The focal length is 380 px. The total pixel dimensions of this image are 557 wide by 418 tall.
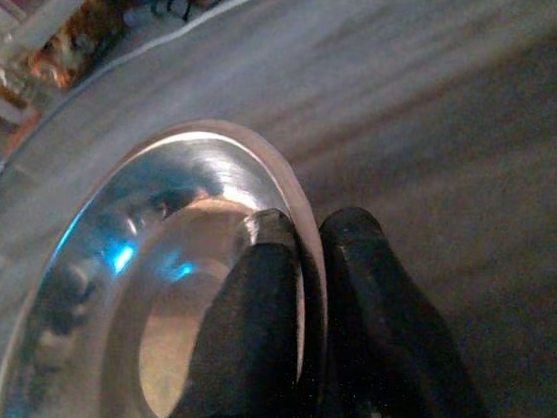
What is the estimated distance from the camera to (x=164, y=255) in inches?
6.77

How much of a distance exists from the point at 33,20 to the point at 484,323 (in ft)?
1.45

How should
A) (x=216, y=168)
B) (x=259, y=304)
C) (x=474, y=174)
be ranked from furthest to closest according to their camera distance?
(x=216, y=168) > (x=474, y=174) > (x=259, y=304)

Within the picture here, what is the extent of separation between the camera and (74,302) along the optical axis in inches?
6.73

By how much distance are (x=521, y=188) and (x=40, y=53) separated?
444mm

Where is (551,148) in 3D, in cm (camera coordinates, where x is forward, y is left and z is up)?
(9.3, -6.7, 1.5)

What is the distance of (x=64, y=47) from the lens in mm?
390

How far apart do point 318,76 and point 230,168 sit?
54 millimetres

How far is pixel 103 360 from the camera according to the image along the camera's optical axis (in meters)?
0.17

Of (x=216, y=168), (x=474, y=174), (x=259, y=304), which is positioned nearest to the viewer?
(x=259, y=304)

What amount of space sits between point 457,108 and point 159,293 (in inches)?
5.34

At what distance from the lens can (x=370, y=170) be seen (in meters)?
0.12

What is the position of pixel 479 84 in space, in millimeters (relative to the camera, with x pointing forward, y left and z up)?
(113, -60, 38)

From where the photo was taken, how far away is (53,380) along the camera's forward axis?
0.523ft

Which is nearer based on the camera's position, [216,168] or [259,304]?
[259,304]

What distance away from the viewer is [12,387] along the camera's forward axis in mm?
153

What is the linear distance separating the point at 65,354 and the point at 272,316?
0.470 ft

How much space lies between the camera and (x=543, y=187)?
9.1 centimetres

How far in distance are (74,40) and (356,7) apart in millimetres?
338

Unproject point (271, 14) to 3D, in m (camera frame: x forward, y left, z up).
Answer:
(0.215, 0.004, 0.110)

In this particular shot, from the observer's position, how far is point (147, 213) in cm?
17.6

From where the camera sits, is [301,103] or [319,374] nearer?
[319,374]

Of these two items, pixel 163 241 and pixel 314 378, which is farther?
pixel 163 241
